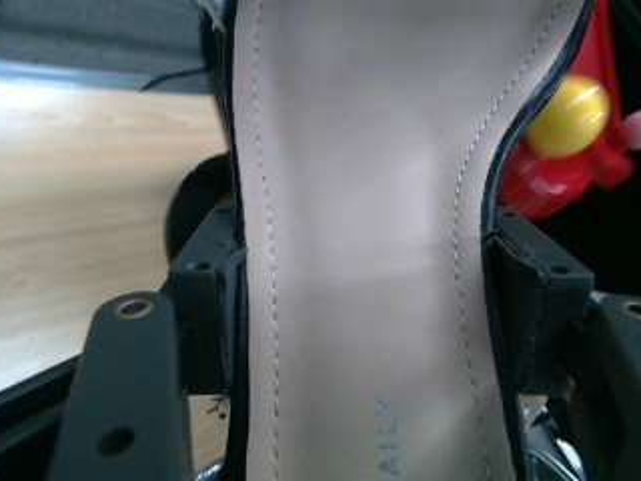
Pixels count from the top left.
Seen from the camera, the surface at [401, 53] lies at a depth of 9.6cm.
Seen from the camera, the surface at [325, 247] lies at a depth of 9.3cm.
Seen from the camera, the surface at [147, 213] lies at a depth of 43.0cm.
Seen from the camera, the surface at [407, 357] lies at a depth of 8.8cm.
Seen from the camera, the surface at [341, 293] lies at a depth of 9.1cm.
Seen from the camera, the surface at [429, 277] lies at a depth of 9.1cm.
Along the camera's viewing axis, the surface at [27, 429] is 6.4cm out.
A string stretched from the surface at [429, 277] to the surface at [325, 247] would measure 2.3cm.
